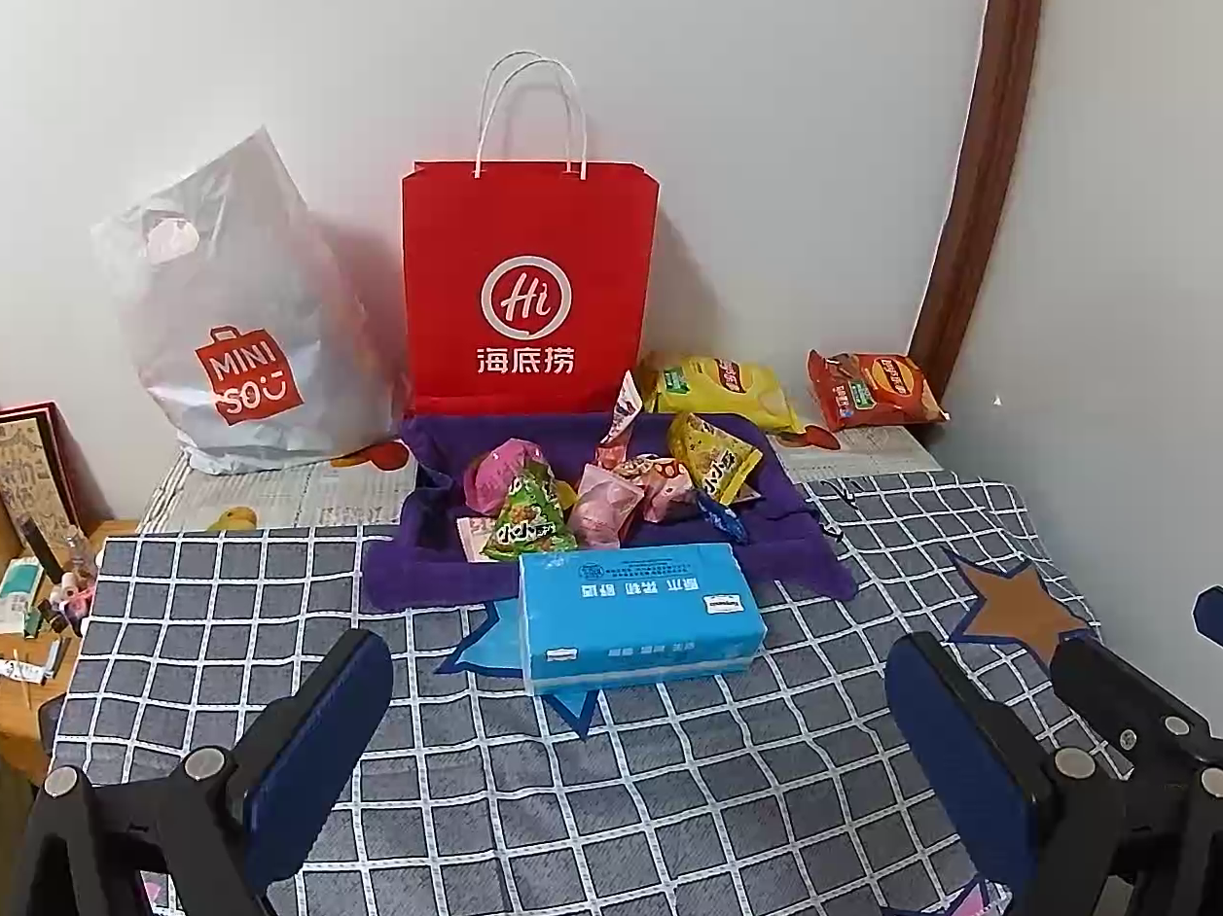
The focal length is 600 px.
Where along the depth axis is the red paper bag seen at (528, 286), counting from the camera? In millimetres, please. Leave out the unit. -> 526
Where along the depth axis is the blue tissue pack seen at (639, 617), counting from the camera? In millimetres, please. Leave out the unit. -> 369
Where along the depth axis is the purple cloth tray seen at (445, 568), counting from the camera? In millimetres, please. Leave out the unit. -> 406
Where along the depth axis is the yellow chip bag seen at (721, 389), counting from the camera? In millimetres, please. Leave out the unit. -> 671
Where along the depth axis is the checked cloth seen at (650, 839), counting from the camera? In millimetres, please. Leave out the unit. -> 294
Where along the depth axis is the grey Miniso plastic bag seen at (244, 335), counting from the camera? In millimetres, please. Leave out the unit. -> 428
